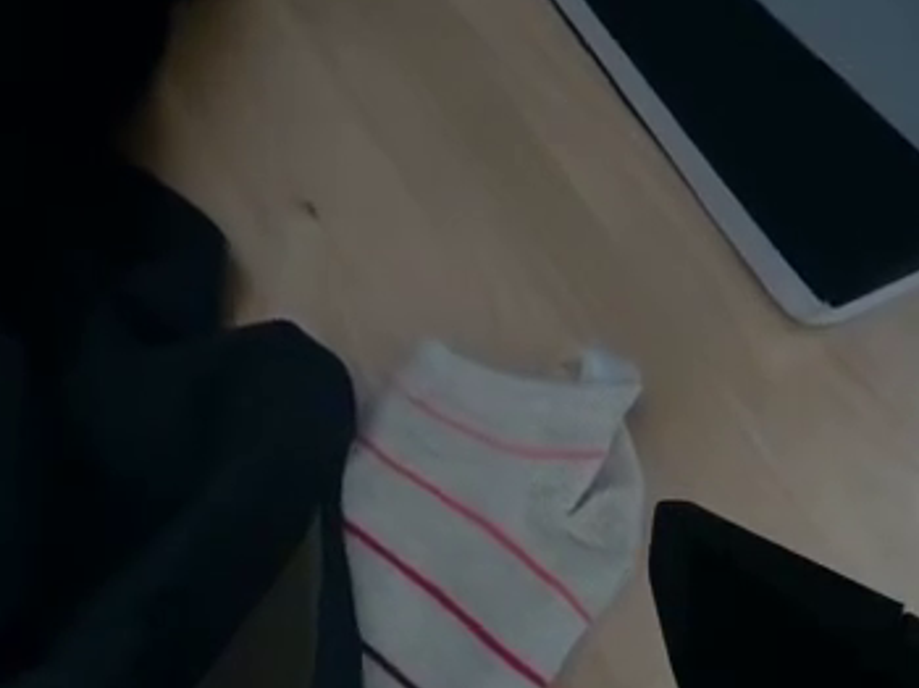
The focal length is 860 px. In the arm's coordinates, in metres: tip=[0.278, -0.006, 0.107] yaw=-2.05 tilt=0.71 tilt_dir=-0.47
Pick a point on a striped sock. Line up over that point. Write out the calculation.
Striped sock: at (476, 537)
Spot straight below the gripper: (454, 615)
Error right in the image ≈ 0.006 m
Error up in the image ≈ 0.020 m
Image right, in the arm's axes = (cos(yaw), sin(yaw)) = (cos(-2.05), sin(-2.05)) = (-0.461, -0.887)
Image up, in the arm's axes = (-sin(yaw), cos(yaw)) = (0.887, -0.461)
Move = error right × image right + error up × image up = 0.006 × (-0.461, -0.887) + 0.020 × (0.887, -0.461) = (0.015, -0.015) m
New position = tip + move = (0.278, -0.006) + (0.015, -0.015) = (0.293, -0.021) m
Distance to move = √(0.015² + (-0.015)²) = 0.021 m
Lined up before moving (within 0.02 m)? 0.021 ≥ 0.02, so no
